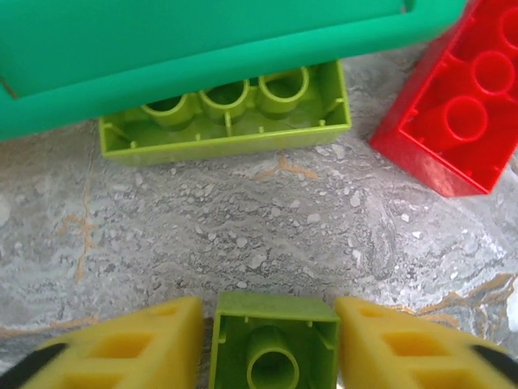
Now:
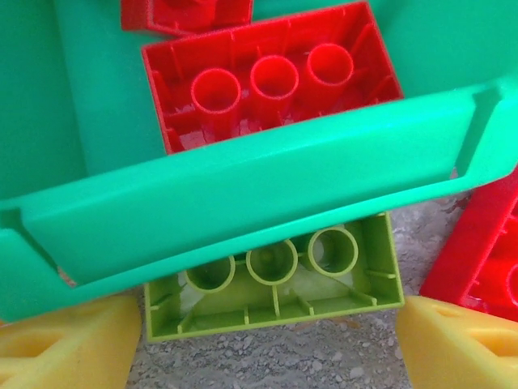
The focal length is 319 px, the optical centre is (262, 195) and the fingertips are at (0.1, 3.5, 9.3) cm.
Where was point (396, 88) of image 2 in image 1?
out of view
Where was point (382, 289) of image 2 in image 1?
[331, 114]
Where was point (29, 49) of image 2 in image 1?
out of view
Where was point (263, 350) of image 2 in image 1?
[224, 197]
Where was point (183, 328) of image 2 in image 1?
[136, 144]
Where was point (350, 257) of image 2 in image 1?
[300, 83]
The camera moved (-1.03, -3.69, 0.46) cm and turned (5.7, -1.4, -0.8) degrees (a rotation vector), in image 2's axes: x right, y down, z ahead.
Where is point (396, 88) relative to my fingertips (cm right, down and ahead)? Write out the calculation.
Same point in image 1: out of view, so can't triangulate
Depth ≈ 8.8 cm
Right of the camera = (x - centre x) · depth / focal length = (396 - 262) · 8.8 / 319 = 3.7 cm
Down from the camera = (y - centre y) · depth / focal length = (88 - 195) · 8.8 / 319 = -3.0 cm
Offset = (right, down, depth) - fingertips = (3.7, -3.0, 8.8) - (0.1, 3.5, 9.3) = (3.6, -6.5, -0.5) cm
Between the fingers? no
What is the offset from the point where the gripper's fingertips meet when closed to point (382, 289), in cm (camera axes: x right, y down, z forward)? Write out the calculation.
Same point in image 1: (331, 114)
Lens distortion: small
With the camera's turn undone = (331, 114) rotated by (-5.7, 1.4, 0.8) degrees = (339, 148)
Parallax in y = 148 - 289 = -141 px
Pixels from centre = 148 - 195 = -47 px
Depth = (focal length · move down - pixels from centre · move ahead) / parallax = (319 · (-3.69) - (-47) · 0.46) / (-141) = (-1177.11 - (-21.62)) / (-141) = -1155.49 / (-141) = 8.2 cm
Right of the camera = (x - centre x) · depth / focal length = (382 - 262) · 8.2 / 319 = 3.1 cm
Down from the camera = (y - centre y) · depth / focal length = (289 - 195) · 8.2 / 319 = 2.4 cm
Offset = (right, down, depth) - fingertips = (3.1, 2.4, 8.2) - (0.1, 3.5, 9.3) = (3.0, -1.1, -1.1) cm
Between the fingers? maybe
